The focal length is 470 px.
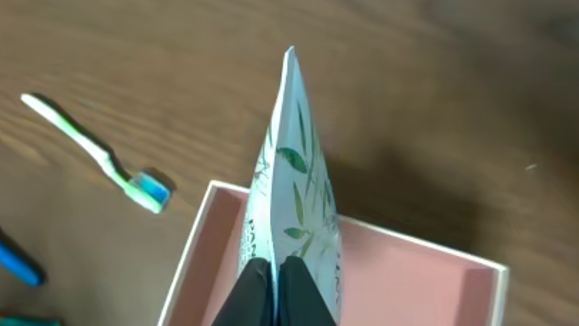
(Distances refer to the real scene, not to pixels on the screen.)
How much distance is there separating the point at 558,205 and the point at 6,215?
47.5 centimetres

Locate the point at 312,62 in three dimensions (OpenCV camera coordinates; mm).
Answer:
(21, -93, 423)

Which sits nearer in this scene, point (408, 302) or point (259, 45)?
point (408, 302)

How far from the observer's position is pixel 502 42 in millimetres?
407

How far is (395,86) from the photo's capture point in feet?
1.342

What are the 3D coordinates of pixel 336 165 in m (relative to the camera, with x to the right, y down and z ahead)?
(0.040, 0.001, 0.399)

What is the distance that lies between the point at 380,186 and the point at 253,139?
0.117 meters

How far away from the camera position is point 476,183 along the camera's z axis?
383 mm

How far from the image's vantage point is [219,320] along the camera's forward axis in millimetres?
73

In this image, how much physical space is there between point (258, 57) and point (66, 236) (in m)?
0.237

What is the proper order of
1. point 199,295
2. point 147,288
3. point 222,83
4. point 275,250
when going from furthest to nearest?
point 222,83 → point 147,288 → point 199,295 → point 275,250

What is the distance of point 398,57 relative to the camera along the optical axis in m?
0.415

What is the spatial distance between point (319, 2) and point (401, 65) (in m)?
0.100

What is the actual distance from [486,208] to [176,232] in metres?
0.256

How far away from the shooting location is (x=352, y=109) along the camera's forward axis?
40.9 centimetres

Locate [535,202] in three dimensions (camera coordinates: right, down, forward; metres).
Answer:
(0.194, 0.030, 0.375)

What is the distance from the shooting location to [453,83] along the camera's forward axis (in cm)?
40.4

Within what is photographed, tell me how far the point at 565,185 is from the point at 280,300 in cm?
36.9

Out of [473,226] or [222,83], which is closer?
[473,226]

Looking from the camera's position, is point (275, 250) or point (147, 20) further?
point (147, 20)

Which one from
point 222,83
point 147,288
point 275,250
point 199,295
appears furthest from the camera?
point 222,83

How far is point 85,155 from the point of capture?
16.82 inches

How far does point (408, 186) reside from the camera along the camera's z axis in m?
0.388
